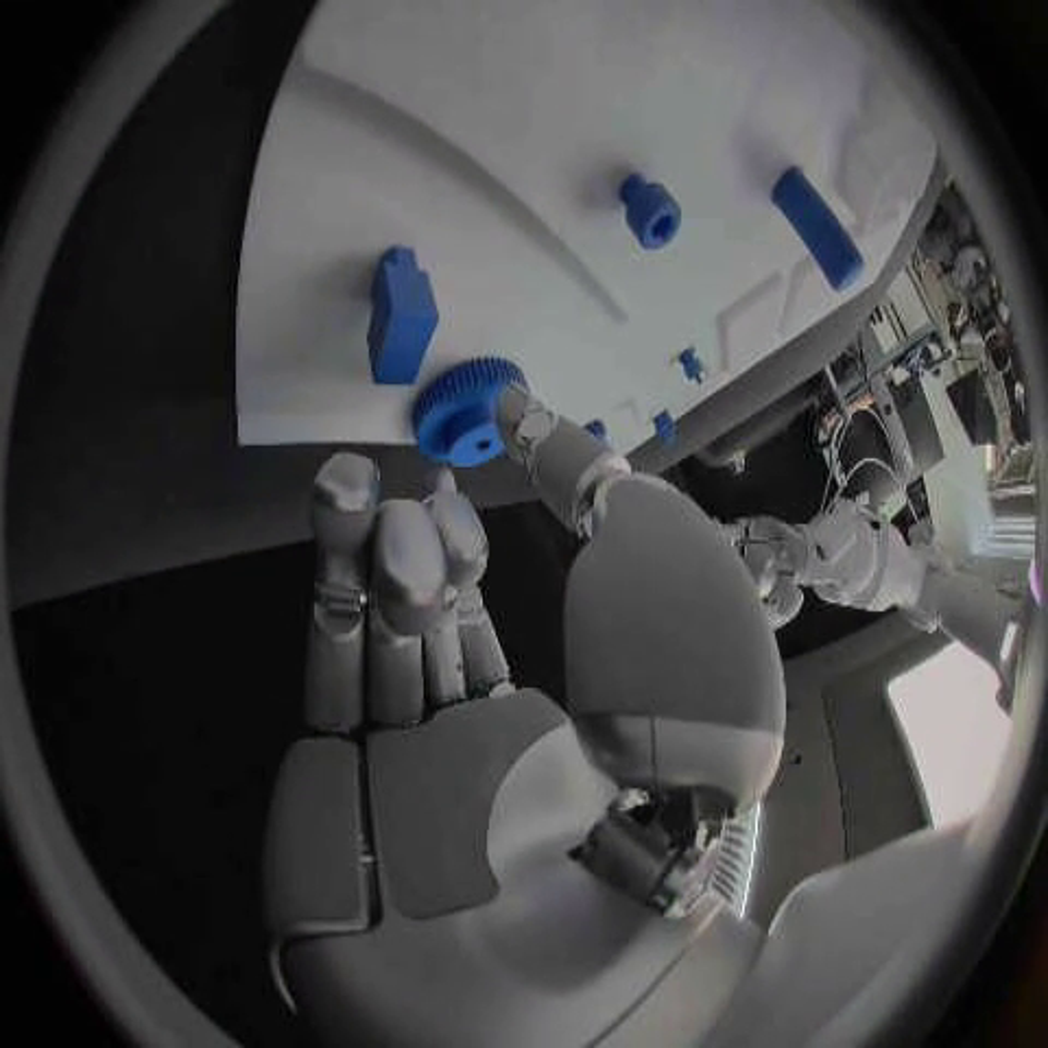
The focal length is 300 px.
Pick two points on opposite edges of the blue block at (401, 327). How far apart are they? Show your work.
Real span ~ 3.0 cm
Edge pixels: (397, 382), (409, 250)
Span in the image = sqrt((409 - 397)**2 + (382 - 250)**2) = 133 px
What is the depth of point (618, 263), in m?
0.086
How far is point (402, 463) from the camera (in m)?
0.182
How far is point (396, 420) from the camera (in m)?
0.134
